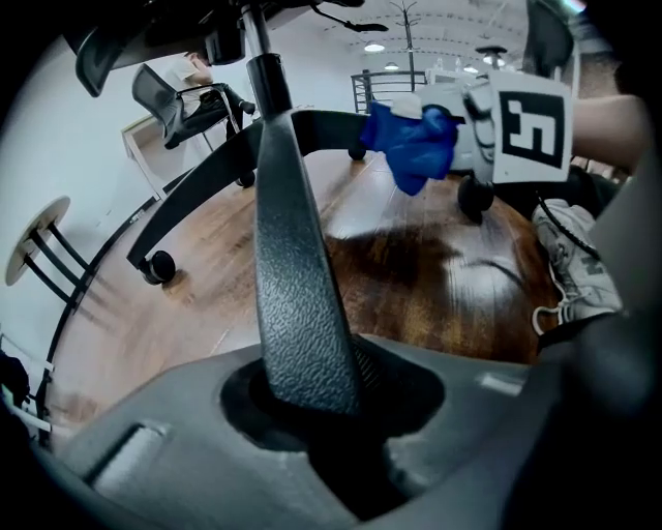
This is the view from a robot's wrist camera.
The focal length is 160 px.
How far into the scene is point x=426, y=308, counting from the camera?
0.142 m
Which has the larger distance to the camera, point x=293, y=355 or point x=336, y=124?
point x=336, y=124
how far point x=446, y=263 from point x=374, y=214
0.136 m
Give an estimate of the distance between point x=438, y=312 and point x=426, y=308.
0.012 m
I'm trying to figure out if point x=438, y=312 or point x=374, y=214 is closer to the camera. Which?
point x=438, y=312
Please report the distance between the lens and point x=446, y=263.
0.170 m
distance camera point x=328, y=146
0.202 m
